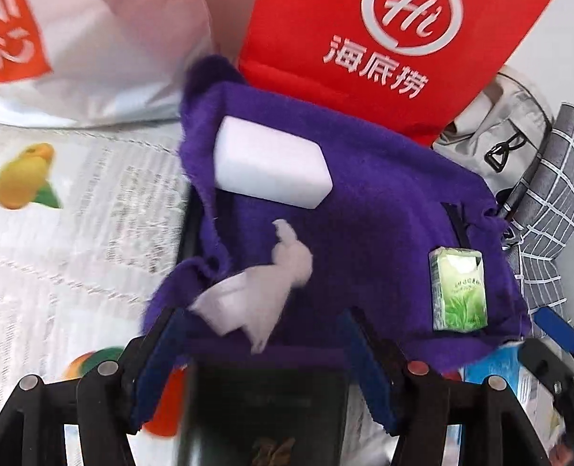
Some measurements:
The estimated depth of the spot at pixel (501, 305) from the camera is 24.6 centimeters.
The estimated depth of the spot at pixel (48, 312) from the camera is 13.5 centimeters.
The estimated depth of the spot at pixel (188, 43) from the camera is 17.9 centimeters.
The estimated depth of the spot at pixel (54, 239) from the camera is 15.4 centimeters.
The estimated depth of the spot at pixel (345, 1) from the camera is 16.3 centimeters.
